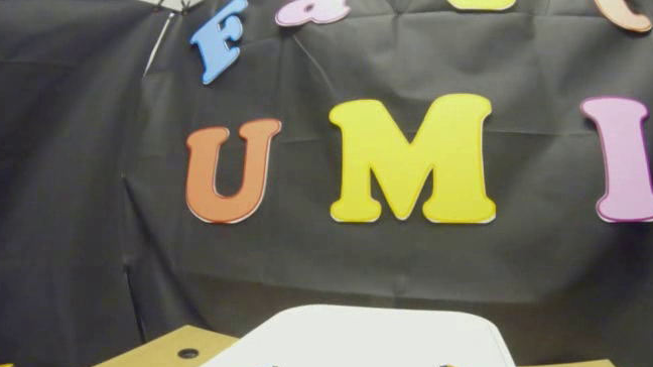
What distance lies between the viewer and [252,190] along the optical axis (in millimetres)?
815

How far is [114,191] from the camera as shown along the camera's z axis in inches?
37.24

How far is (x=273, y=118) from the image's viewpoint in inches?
32.45

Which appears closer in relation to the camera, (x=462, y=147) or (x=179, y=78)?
(x=462, y=147)

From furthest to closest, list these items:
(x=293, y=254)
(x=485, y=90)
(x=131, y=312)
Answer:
(x=131, y=312)
(x=293, y=254)
(x=485, y=90)

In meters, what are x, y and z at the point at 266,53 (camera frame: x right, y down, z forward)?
(-0.184, -0.441, 0.874)

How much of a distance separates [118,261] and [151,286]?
0.531 ft

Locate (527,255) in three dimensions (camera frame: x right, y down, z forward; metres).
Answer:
(0.390, 0.146, 0.520)

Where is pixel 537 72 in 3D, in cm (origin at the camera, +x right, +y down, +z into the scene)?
(44.4, -30.5, 55.8)

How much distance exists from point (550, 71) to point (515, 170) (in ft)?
0.949

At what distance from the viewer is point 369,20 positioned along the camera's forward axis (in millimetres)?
755

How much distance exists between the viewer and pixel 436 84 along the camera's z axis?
25.74 inches

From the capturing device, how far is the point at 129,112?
100.8cm

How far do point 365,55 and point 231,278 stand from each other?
73.6 centimetres

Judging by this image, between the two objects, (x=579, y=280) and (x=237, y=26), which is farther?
(x=237, y=26)

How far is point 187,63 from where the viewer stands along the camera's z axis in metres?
1.013

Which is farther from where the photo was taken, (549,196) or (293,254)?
(293,254)

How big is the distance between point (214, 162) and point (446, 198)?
0.627 m

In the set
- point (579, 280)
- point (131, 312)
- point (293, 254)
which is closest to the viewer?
point (579, 280)

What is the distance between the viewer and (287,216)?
76.8 centimetres

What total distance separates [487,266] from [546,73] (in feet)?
1.657

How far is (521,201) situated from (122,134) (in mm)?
1228

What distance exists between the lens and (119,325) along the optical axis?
856 millimetres
